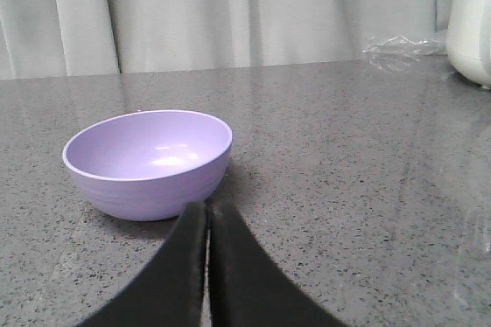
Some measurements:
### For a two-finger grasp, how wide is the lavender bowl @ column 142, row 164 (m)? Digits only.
0.111

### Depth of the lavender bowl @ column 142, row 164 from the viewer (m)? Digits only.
0.390

